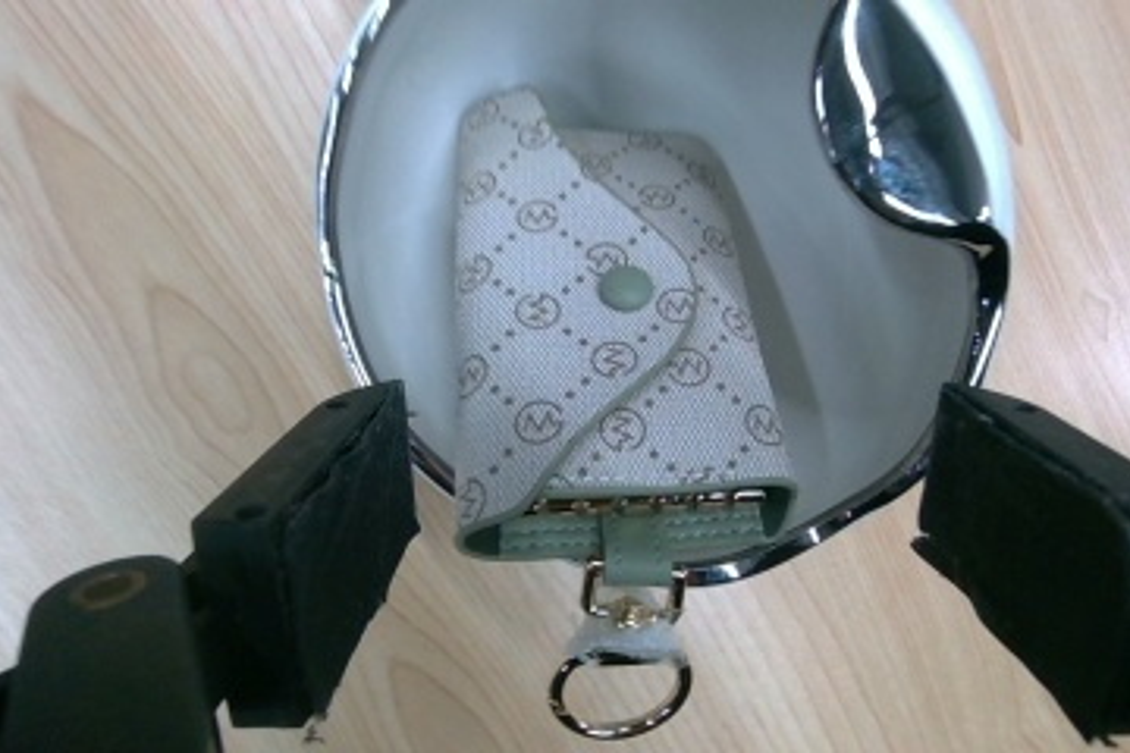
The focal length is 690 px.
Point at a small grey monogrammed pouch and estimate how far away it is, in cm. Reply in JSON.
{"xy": [616, 387], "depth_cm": 12.2}
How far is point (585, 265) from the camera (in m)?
0.135
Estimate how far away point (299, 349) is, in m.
0.193
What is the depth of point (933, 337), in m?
0.125
